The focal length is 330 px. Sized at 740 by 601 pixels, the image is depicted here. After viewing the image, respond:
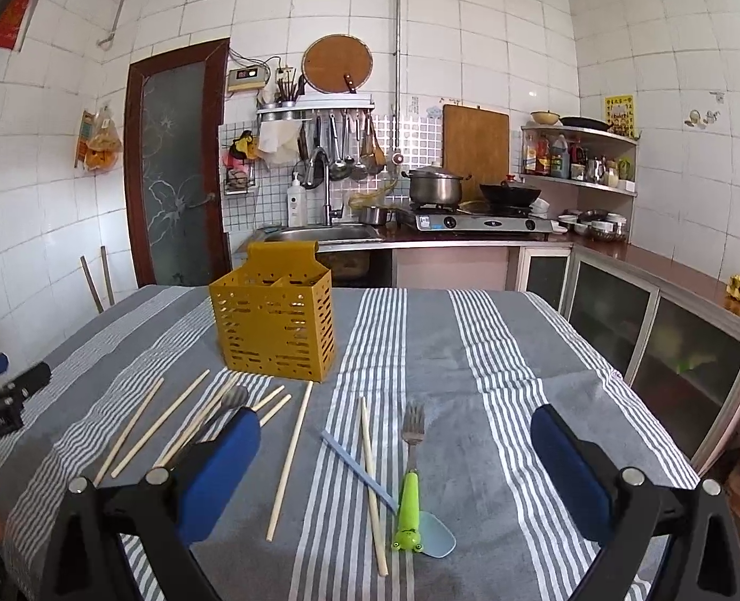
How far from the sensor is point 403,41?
1400 millimetres

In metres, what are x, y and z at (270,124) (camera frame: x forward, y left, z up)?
(1.349, 0.483, 0.835)

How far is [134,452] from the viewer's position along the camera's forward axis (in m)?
0.265

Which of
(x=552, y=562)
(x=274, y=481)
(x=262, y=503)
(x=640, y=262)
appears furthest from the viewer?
(x=640, y=262)

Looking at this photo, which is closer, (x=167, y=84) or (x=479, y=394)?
(x=479, y=394)

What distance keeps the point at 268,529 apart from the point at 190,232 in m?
1.782

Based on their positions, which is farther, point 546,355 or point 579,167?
point 579,167

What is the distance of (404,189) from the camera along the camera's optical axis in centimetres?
168.7

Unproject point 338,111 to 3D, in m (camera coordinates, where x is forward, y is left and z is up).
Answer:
(1.471, 0.176, 0.962)

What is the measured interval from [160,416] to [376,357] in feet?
1.010

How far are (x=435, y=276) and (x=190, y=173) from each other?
140.1cm

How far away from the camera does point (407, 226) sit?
1.434 meters

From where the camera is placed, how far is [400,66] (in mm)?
1453

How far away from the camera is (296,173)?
1558 millimetres

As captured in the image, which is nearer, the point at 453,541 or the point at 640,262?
the point at 453,541

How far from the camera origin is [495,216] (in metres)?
1.372

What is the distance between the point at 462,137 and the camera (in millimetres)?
1640

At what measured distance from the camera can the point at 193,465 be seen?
7.0 cm

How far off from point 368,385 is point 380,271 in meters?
0.989

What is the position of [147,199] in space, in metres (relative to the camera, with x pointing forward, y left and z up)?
(1.500, 1.284, 0.583)

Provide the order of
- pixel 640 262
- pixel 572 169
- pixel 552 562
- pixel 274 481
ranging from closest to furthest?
pixel 552 562
pixel 274 481
pixel 640 262
pixel 572 169

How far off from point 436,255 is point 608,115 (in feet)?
5.245

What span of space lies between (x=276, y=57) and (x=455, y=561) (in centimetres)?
195.7
